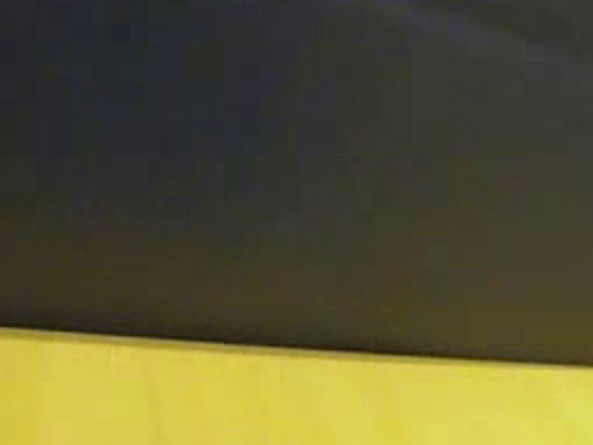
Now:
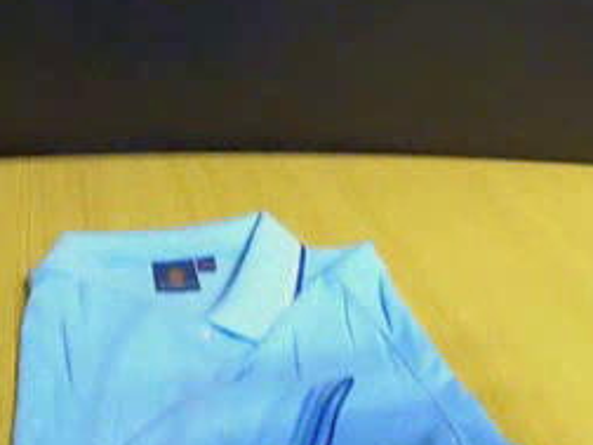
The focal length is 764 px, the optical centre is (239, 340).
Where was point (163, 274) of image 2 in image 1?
out of view
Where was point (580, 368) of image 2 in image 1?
out of view
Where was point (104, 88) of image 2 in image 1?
[52, 236]
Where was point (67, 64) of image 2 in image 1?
out of view
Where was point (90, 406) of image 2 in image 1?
out of view
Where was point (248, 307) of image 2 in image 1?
out of view
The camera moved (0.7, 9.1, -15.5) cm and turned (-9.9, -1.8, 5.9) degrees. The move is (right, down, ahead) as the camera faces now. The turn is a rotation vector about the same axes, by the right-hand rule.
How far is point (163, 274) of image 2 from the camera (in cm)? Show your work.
Match in image 1: out of view, so can't triangulate
Depth ≈ 44.7 cm
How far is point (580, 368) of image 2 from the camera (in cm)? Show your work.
Match in image 1: out of view, so can't triangulate
Depth ≈ 43.9 cm
